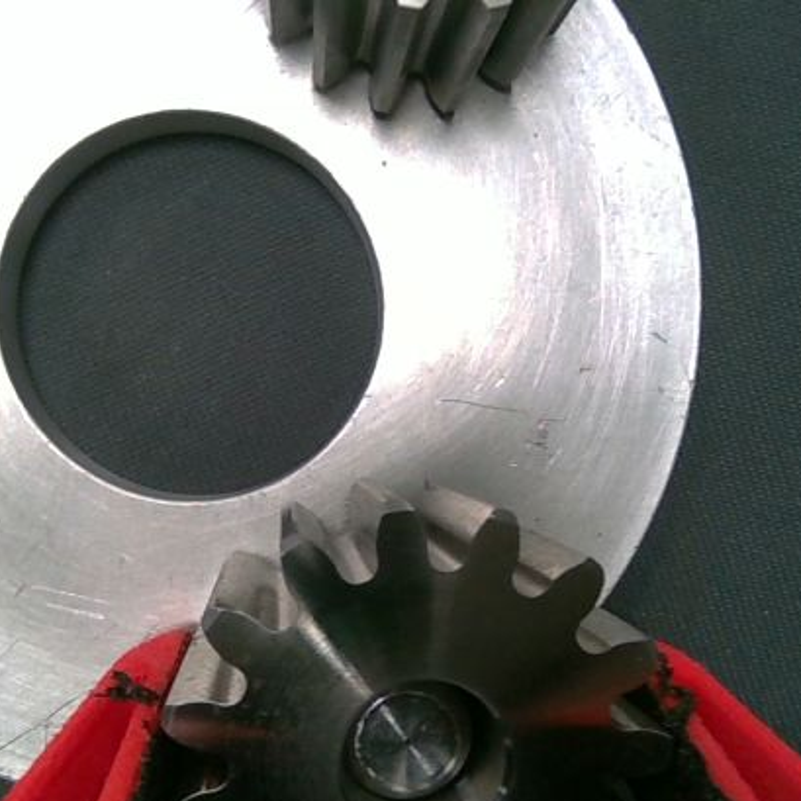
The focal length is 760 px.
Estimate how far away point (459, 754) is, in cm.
7.3
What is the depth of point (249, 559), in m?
0.097
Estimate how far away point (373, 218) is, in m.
0.099
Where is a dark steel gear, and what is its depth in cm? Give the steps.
Position in the image: (418, 727)
Edges: (165, 711), (635, 711)
Span in the image = 635 − 165 = 470 px
Physical span ≈ 4.6 cm
Depth = focal length × physical span / span in the image = 760 × 4.6 / 470 = 7.4 cm
